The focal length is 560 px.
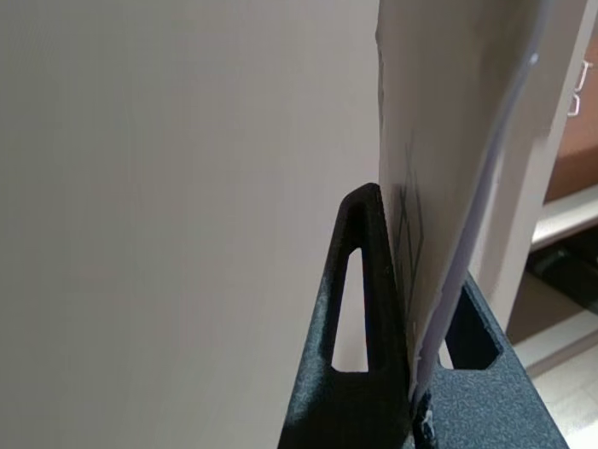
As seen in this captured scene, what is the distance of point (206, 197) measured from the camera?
358 mm

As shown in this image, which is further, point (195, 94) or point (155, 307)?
point (155, 307)

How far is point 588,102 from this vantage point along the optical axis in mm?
898

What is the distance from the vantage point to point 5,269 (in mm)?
322

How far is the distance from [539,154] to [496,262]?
0.125 metres

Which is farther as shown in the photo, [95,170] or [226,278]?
[226,278]

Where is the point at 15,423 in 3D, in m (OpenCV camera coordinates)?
(-0.192, 0.136, 0.388)

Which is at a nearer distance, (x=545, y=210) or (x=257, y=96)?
(x=257, y=96)

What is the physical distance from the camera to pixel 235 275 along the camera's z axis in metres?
0.407

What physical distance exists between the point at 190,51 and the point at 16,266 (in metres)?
0.156

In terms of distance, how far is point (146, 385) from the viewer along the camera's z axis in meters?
0.427

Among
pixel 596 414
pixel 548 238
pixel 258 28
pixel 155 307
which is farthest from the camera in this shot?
pixel 596 414

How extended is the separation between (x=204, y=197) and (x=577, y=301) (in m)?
1.032

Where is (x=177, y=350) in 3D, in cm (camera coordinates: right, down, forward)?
(-9.1, 9.5, 42.3)

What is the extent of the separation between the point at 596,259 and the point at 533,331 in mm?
253

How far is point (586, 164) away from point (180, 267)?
0.694m

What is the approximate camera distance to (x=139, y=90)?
0.300 m

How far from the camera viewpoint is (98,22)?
273 millimetres

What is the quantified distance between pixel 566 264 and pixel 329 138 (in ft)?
3.283

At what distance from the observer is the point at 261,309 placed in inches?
17.33

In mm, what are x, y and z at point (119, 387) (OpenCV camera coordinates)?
(-131, 120, 415)

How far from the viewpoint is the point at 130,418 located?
17.28 inches

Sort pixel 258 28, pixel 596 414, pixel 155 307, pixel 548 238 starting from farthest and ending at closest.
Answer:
pixel 596 414 > pixel 548 238 > pixel 155 307 > pixel 258 28
